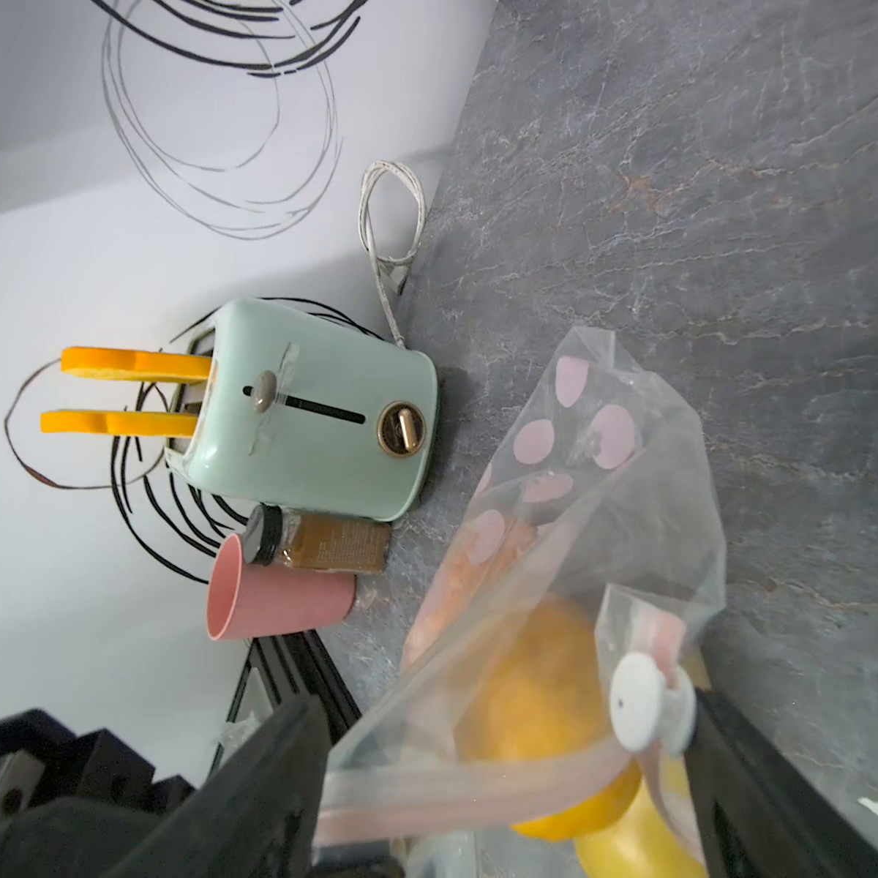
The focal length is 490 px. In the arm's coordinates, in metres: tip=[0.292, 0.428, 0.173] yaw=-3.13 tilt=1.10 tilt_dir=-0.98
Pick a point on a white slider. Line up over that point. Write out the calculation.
White slider: at (640, 702)
Going straight down, the gripper lands at: (793, 683)
Gap right in the image ≈ 0.023 m (measured parallel to the ground, though from here the point appears left of the landing spot)
Gap up in the image ≈ 0.003 m
Image right, in the arm's axes = (cos(yaw), sin(yaw)) = (cos(-3.13), sin(-3.13)) = (-1.000, -0.012)
Image up, in the arm's axes = (-sin(yaw), cos(yaw)) = (0.012, -1.000)
Move = gap right × image right + gap up × image up = 0.023 × (-1.000, -0.012) + 0.003 × (0.012, -1.000) = (-0.023, -0.003) m
Target = tip + move = (0.292, 0.428) + (-0.023, -0.003) = (0.269, 0.425) m
Distance to move = √((-0.023)² + (-0.003)²) = 0.023 m
Already lined up (within 0.02 m)? 0.023 ≥ 0.02, so no
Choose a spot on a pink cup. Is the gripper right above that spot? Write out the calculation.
Pink cup: at (272, 601)
Going straight down, the gripper lands at: (793, 683)
Gap right in the image ≈ -0.342 m
Gap up in the image ≈ 0.039 m
Image right, in the arm's axes = (cos(yaw), sin(yaw)) = (cos(-3.13), sin(-3.13)) = (-1.000, -0.012)
Image up, in the arm's axes = (-sin(yaw), cos(yaw)) = (0.012, -1.000)
Move = gap right × image right + gap up × image up = -0.342 × (-1.000, -0.012) + 0.039 × (0.012, -1.000) = (0.342, -0.035) m
Target = tip + move = (0.292, 0.428) + (0.342, -0.035) = (0.634, 0.393) m
Distance to move = √(0.342² + (-0.035)²) = 0.344 m
Lined up (within 0.02 m)? 0.344 ≥ 0.02, so no
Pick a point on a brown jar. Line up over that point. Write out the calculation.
Brown jar: at (324, 542)
Going straight down, the gripper lands at: (793, 683)
Gap right in the image ≈ -0.301 m
Gap up in the image ≈ 0.079 m
Image right, in the arm's axes = (cos(yaw), sin(yaw)) = (cos(-3.13), sin(-3.13)) = (-1.000, -0.012)
Image up, in the arm's axes = (-sin(yaw), cos(yaw)) = (0.012, -1.000)
Move = gap right × image right + gap up × image up = -0.301 × (-1.000, -0.012) + 0.079 × (0.012, -1.000) = (0.302, -0.075) m
Target = tip + move = (0.292, 0.428) + (0.302, -0.075) = (0.594, 0.353) m
Distance to move = √(0.302² + (-0.075)²) = 0.311 m
Already lined up (within 0.02 m)? 0.311 ≥ 0.02, so no
